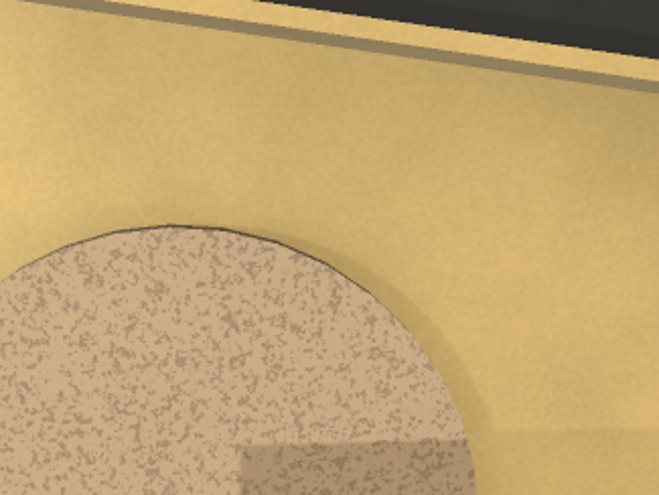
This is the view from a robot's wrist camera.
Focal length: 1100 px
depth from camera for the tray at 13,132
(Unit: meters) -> 0.148
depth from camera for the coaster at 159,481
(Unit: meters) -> 0.153
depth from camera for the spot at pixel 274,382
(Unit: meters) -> 0.153
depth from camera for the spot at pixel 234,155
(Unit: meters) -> 0.152
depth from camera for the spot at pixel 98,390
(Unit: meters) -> 0.150
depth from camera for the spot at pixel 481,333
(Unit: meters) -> 0.159
